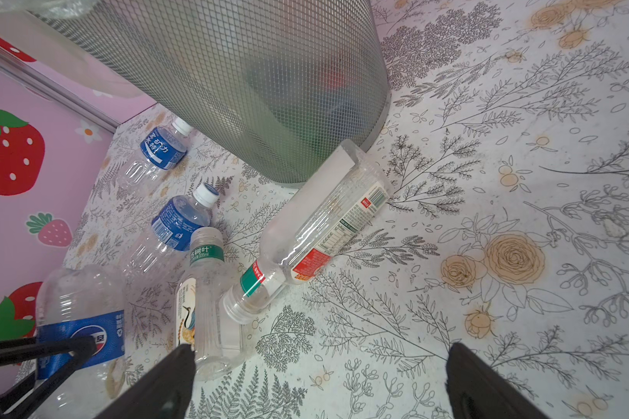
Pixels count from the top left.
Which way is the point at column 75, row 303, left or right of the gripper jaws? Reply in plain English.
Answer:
That's left.
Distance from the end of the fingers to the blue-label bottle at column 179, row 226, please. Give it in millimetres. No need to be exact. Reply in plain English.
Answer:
Looks like 325 mm.
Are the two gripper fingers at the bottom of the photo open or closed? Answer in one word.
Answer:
Open
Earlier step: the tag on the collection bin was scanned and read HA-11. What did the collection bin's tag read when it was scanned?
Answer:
HA-11
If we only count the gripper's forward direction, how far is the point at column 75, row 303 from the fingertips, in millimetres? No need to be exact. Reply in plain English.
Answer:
121 mm or so.
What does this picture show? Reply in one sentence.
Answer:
Several clear plastic bottles lie on a plant-patterned surface beside a grey mesh bin, with dark gripper fingers at the edge of the view.
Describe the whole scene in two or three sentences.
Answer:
A grey mesh bin stands on a pale surface printed with leaves and flowers, and clear plastic bottles with various labels are scattered next to it. On the left is a pink surface decorated with strawberries. Dark gripper fingers reach in from the bottom of the view.
